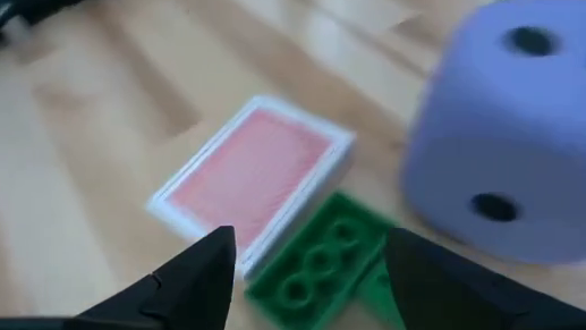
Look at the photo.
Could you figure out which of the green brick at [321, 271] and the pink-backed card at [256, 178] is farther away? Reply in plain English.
The pink-backed card is deeper.
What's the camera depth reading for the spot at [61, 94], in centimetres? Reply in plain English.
Around 26.4cm.
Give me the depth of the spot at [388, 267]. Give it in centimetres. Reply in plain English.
Its depth is about 10.5cm.
